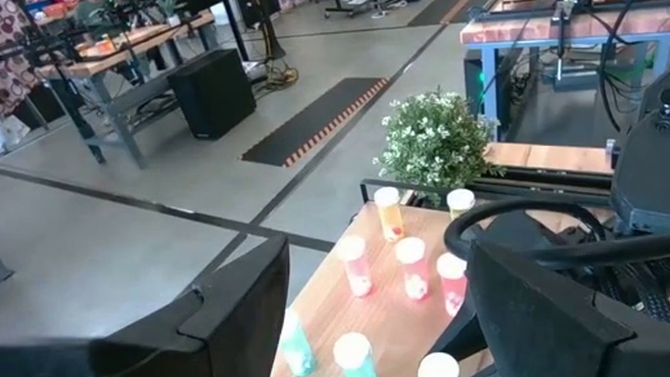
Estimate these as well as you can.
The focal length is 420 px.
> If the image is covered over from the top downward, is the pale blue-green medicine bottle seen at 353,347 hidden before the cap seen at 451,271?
No.
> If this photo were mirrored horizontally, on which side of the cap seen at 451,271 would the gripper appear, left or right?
Right.
